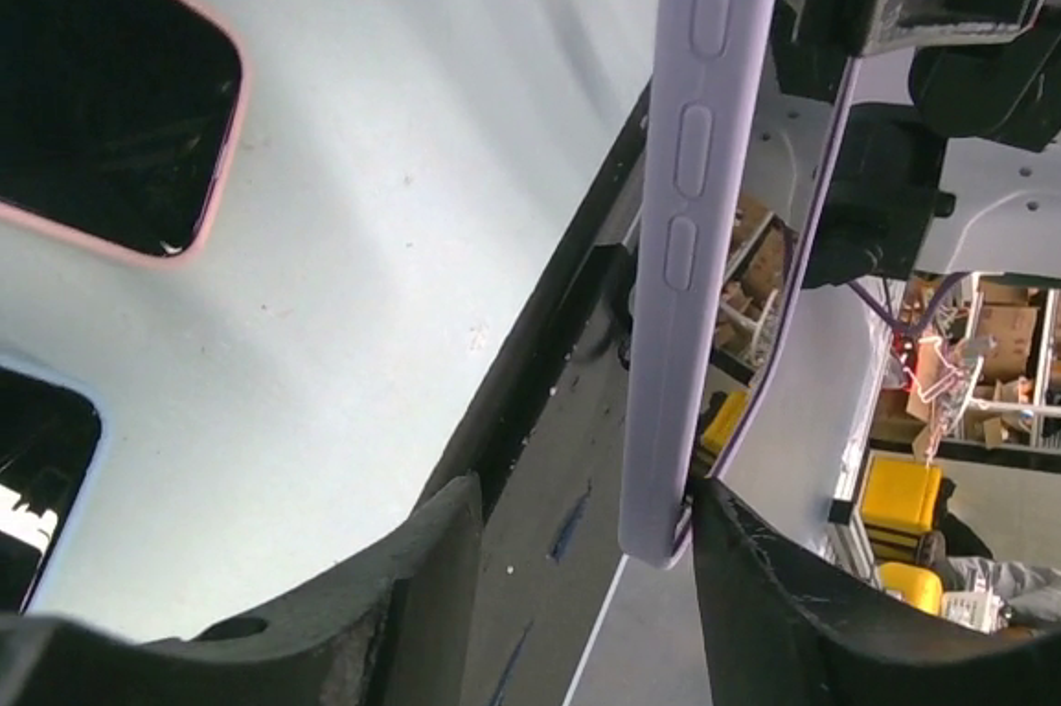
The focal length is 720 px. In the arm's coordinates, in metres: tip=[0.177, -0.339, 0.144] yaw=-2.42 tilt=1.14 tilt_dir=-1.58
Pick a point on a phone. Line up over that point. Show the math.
Phone: pixel (122, 81)
Where the gripper would land: (584, 493)
Offset right in the image ≈ -0.029 m
Offset up in the image ≈ 0.097 m
Image right, in the arm's axes = (cos(yaw), sin(yaw)) = (cos(-2.42), sin(-2.42)) = (-0.751, -0.661)
Image up, in the arm's axes = (-sin(yaw), cos(yaw)) = (0.661, -0.751)
Move = offset right * image right + offset up * image up = -0.029 * (-0.751, -0.661) + 0.097 * (0.661, -0.751) = (0.086, -0.054) m
Goal = tip + move = (0.177, -0.339) + (0.086, -0.054) = (0.263, -0.393) m
Length of the move = sqrt(0.086^2 + (-0.054)^2) = 0.102 m
Already lined up (within 0.02 m)? 0.102 >= 0.02, so no
